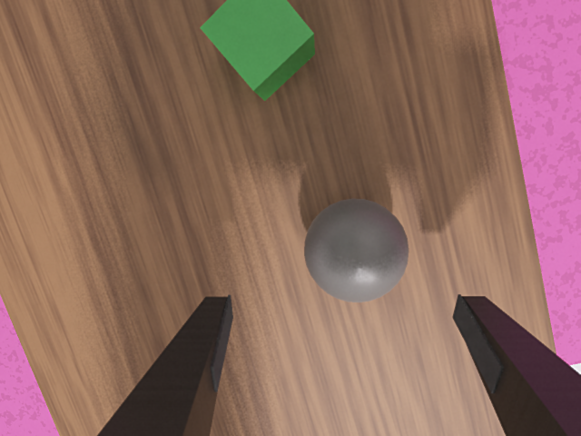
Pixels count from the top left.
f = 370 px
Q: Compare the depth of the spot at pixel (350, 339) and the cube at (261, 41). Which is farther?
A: The spot at pixel (350, 339).
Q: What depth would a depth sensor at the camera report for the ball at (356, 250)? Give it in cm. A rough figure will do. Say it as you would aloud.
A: Thirteen centimetres.
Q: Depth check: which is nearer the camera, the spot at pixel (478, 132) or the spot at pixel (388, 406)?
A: The spot at pixel (478, 132).
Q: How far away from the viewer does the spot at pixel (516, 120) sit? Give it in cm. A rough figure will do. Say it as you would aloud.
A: Fifteen centimetres.
